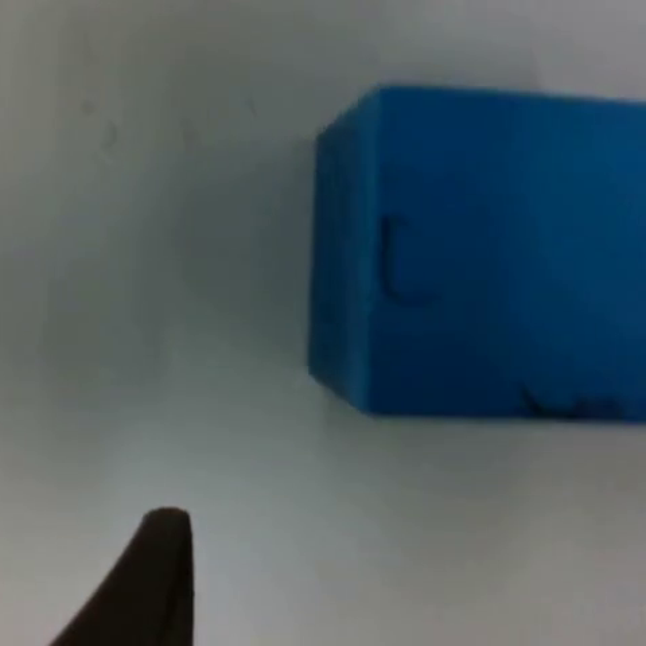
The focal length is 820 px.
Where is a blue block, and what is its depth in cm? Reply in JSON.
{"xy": [485, 285], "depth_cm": 12.6}
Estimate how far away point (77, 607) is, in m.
0.174
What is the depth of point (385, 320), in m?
0.125
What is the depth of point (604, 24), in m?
0.178
